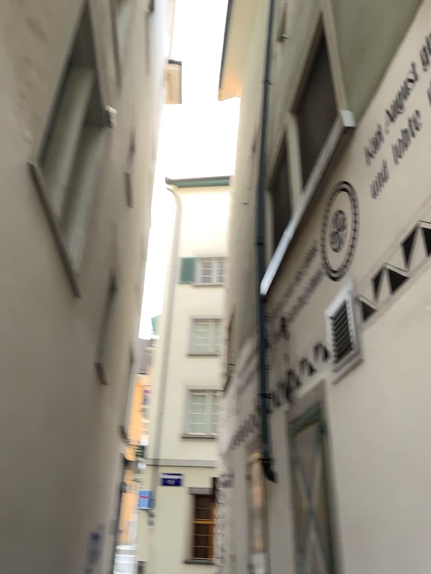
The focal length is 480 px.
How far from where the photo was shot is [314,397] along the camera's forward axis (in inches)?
145

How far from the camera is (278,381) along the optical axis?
493 cm

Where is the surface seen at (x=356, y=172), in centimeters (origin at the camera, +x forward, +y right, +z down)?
(307, 90, -72)

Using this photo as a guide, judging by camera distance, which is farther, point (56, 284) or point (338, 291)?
point (56, 284)

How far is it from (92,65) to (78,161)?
922 mm

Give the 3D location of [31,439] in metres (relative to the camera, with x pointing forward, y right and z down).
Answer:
(3.49, -1.34, 1.12)

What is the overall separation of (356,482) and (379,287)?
1.13 metres

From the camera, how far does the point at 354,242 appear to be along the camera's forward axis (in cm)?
305

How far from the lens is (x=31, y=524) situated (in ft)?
11.8

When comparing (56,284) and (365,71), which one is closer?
(365,71)

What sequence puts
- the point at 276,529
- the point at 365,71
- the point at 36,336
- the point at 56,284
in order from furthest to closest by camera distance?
the point at 276,529 → the point at 56,284 → the point at 36,336 → the point at 365,71

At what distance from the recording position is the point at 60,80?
169 inches

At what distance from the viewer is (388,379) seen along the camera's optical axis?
2.45 meters

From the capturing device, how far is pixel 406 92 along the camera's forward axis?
2.50m

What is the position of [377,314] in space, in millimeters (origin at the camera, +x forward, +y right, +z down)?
(2639, 880, 156)

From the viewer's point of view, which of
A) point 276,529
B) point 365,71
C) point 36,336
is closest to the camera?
point 365,71

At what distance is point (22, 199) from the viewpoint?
9.26 feet

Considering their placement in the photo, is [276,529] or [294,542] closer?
[294,542]

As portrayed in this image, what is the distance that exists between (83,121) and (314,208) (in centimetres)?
254

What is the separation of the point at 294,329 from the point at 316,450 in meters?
1.17

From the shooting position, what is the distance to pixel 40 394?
11.9 feet

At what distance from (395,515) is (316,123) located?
304 cm

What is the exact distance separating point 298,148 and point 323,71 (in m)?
0.80
